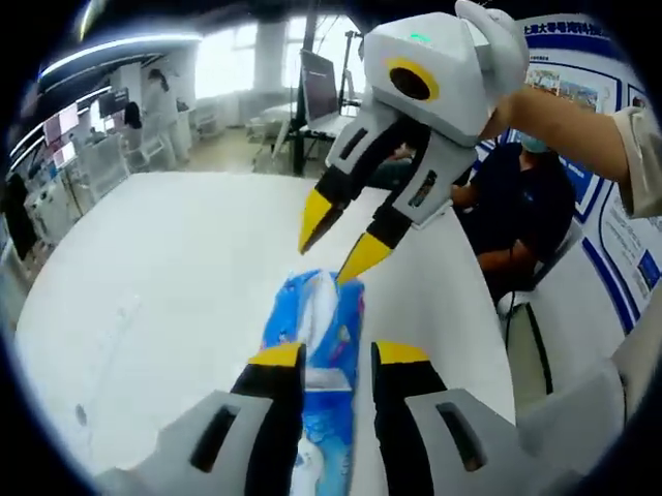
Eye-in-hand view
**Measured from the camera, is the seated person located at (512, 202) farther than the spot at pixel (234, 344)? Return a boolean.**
true

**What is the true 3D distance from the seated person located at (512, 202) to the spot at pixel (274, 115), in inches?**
79.9

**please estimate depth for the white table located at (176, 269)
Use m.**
0.281

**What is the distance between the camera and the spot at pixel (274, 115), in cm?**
175.5

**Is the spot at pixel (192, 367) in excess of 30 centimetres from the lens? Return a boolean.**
false

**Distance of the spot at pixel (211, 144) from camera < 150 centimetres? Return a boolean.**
false

